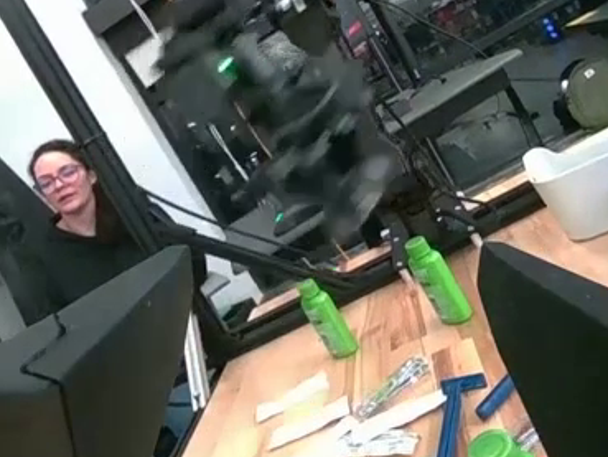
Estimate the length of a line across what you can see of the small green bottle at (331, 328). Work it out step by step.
True size ≈ 10.0 cm
Opposite edges: (303, 283), (349, 355)
Size in the image = √((349 − 303)² + (355 − 283)²) = 85 px
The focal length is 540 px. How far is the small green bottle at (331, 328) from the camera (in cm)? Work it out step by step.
Distance = focal length × true size ÷ size in the image = 540 × 10.0 ÷ 85 = 63.5 cm
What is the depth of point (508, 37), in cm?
356.4
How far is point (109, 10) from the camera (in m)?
3.554
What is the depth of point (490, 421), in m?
0.404
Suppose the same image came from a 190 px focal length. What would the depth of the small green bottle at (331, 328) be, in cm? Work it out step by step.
Distance = focal length × true size ÷ size in the image = 190 × 10.0 ÷ 85 = 22.4 cm
